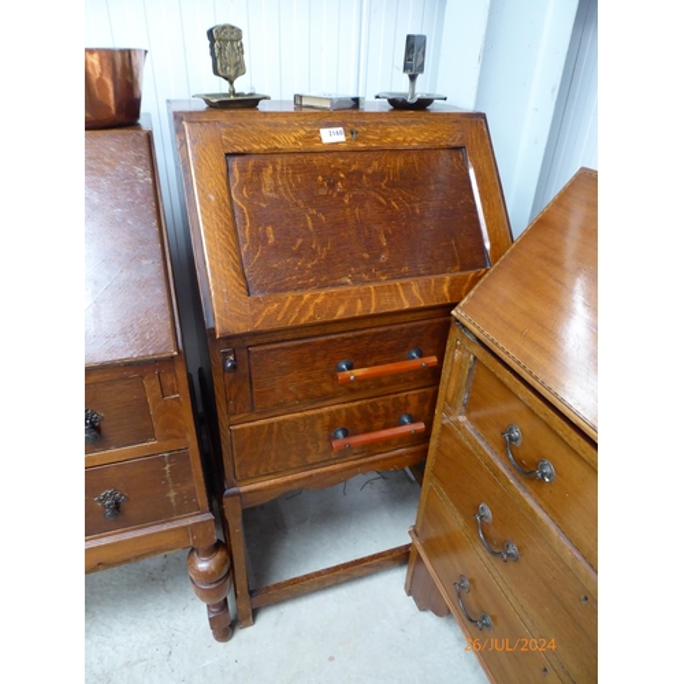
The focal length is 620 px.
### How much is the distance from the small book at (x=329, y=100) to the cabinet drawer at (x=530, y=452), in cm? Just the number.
75

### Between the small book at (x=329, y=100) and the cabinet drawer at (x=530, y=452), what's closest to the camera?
cabinet drawer

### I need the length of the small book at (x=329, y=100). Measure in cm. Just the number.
13

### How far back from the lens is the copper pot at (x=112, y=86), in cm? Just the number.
103

